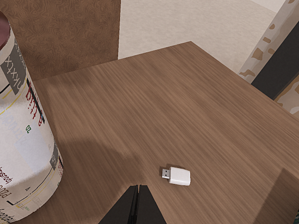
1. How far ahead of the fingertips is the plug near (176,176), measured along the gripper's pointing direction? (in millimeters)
44
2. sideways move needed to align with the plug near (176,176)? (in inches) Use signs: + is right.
+1.2
